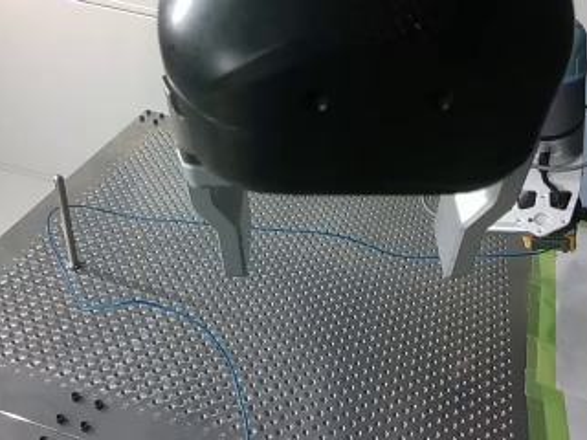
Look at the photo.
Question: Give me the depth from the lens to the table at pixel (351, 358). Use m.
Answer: 0.740 metres

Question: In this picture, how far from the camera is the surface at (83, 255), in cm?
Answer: 84.0 centimetres

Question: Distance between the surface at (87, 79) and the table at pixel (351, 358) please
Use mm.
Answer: 1388 millimetres

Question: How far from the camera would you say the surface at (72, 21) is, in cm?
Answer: 165.0 centimetres

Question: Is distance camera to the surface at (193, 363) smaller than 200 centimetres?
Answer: Yes

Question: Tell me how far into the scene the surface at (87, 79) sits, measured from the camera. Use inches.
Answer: 69.1 inches

